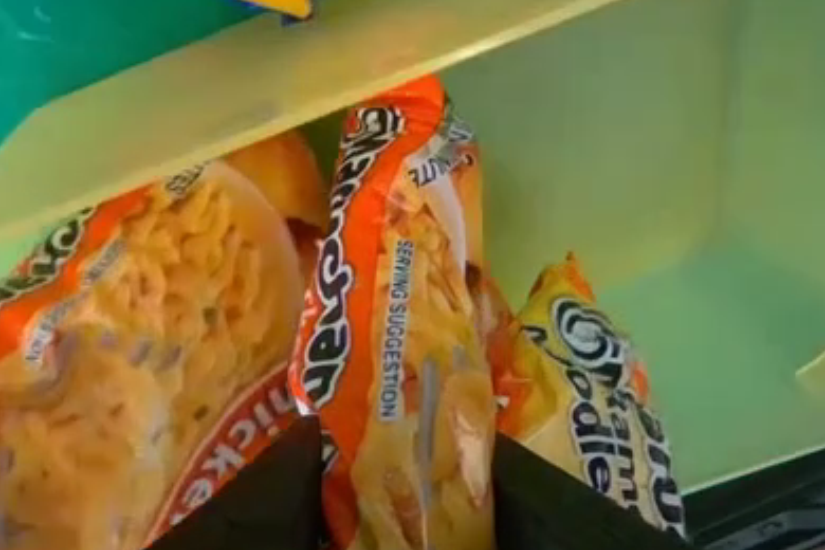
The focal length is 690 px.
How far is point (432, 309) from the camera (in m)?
0.094
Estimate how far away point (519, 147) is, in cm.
17.2
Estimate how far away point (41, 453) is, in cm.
10.4
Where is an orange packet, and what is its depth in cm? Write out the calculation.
Position in the image: (396, 426)
Edges: (290, 391), (491, 387)
Size in pixels = sqrt((491 - 290)**2 + (391 - 387)**2) = 201 px
Actual size ~ 2.7 cm
Distance = focal length * actual size / size in pixels = 690 * 2.7 / 201 = 9.3 cm
